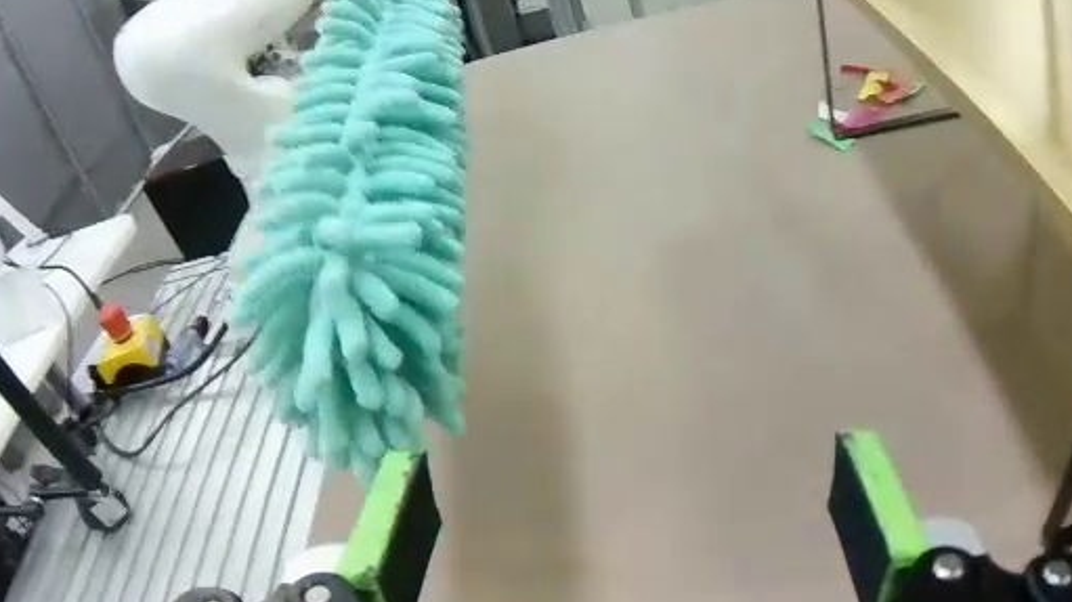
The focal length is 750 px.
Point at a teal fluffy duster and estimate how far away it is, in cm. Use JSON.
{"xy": [355, 269], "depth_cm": 19.8}
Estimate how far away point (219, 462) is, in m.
0.685
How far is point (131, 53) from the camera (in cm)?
61.8
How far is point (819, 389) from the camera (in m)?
0.415
